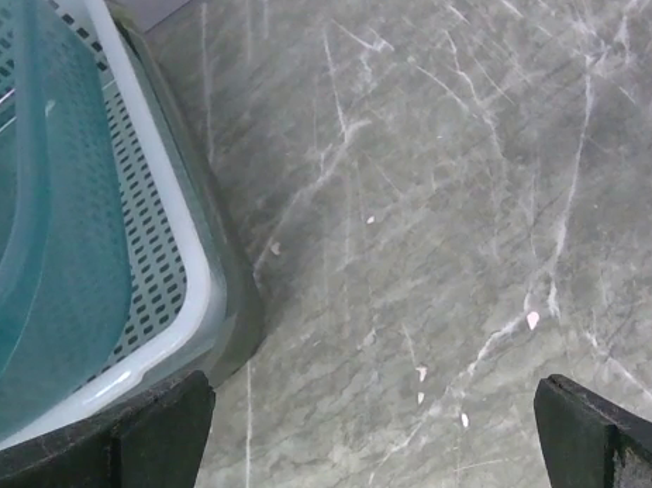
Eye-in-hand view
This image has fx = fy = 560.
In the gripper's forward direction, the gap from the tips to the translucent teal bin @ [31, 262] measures 85mm.
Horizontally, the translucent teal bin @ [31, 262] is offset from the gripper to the left.
